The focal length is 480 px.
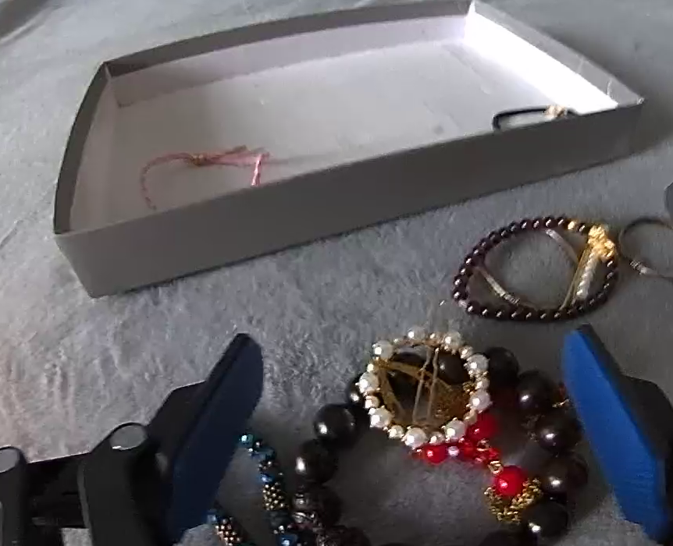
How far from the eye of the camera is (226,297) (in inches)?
7.40

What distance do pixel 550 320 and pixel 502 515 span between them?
7.9cm

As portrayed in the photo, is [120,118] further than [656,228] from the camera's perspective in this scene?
Yes

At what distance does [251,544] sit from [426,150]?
0.504 ft

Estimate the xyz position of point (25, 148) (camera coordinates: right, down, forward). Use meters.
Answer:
(-0.224, -0.077, 0.280)

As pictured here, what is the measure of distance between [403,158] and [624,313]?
0.109m

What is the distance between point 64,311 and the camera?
0.186 metres

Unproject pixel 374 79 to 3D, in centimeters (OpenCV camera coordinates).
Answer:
(2.3, -12.9, 30.3)

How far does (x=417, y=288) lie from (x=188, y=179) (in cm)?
13.3

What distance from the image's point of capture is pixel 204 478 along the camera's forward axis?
80 mm

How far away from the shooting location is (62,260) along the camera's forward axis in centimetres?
20.7

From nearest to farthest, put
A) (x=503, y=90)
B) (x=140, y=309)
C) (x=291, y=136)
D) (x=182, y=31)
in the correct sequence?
(x=140, y=309), (x=291, y=136), (x=503, y=90), (x=182, y=31)

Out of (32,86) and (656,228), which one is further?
(32,86)

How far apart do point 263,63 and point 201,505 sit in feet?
1.012

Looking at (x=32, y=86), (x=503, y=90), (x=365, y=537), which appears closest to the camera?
(x=365, y=537)

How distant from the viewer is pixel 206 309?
0.605ft

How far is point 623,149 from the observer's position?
228 millimetres

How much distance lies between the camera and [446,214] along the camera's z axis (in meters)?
0.212

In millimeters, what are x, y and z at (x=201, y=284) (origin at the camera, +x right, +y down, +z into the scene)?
(-56, 5, 194)

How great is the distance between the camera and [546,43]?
274mm

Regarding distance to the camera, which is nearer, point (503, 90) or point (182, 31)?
point (503, 90)

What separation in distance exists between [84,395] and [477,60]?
32.7 cm

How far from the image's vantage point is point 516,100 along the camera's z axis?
0.913ft
